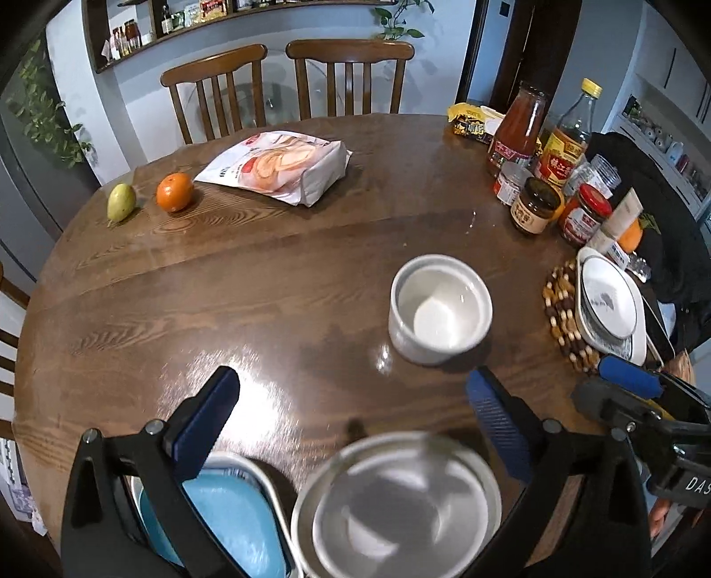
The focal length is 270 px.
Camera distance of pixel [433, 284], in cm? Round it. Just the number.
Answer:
24
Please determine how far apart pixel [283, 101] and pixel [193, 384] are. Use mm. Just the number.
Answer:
1340
